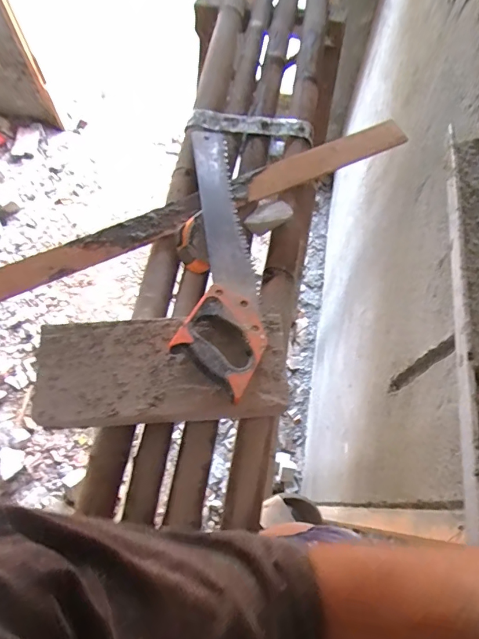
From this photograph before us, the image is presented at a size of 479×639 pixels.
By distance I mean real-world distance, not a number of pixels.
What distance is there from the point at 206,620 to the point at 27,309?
2.665 m

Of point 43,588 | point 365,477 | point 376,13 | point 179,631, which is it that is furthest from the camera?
point 376,13

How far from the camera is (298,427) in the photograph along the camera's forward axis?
2262mm

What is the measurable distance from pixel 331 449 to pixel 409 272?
2.619 ft

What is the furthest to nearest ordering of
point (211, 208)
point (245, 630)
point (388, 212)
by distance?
point (388, 212)
point (211, 208)
point (245, 630)

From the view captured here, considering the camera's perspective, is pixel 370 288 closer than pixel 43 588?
No

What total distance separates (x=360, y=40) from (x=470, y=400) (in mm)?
2366

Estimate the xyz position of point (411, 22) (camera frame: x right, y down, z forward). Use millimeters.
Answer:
(545, -942, 1325)

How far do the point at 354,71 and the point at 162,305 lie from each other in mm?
2308

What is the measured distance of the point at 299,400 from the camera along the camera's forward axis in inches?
90.62

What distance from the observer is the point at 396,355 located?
100.7 cm

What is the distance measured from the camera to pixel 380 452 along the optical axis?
39.44 inches

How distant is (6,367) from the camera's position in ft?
7.852

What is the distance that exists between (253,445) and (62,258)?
0.435m

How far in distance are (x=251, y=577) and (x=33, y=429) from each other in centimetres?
247.6

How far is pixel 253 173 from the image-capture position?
0.767m

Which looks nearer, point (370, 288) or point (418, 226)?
point (418, 226)

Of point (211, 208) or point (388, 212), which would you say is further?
point (388, 212)

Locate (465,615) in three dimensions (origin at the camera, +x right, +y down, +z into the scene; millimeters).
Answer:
(111, 145, 205)

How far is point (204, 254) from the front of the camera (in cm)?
65.4

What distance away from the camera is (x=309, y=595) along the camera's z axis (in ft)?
0.755

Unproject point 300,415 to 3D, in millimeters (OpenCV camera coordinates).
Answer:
(331, 524, 2280)

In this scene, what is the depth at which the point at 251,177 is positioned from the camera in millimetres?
765
